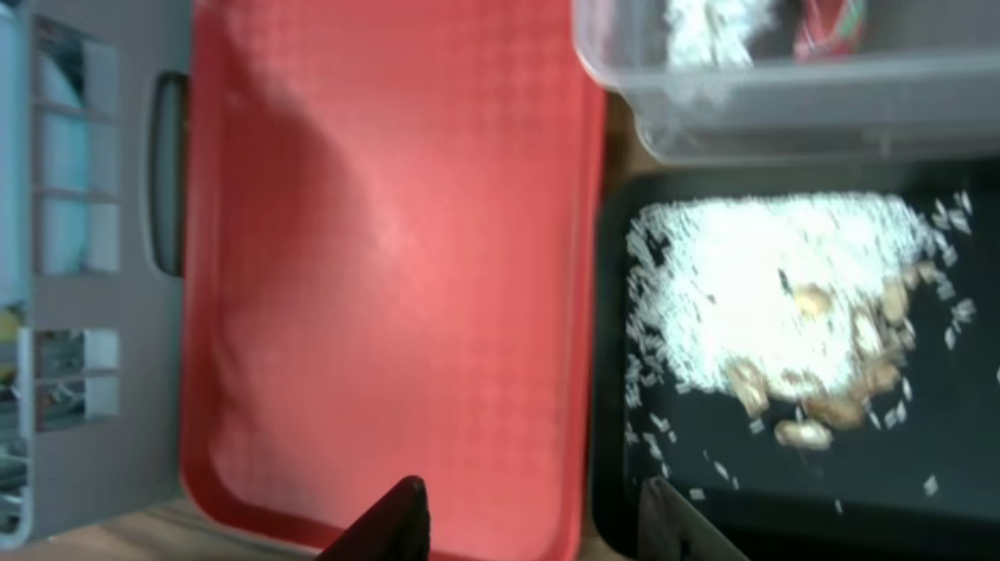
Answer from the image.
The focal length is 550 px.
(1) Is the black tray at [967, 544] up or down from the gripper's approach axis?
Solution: down
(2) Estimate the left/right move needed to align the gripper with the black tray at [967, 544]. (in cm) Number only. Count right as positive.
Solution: 19.8
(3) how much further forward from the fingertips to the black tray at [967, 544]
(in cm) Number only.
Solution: 10.9
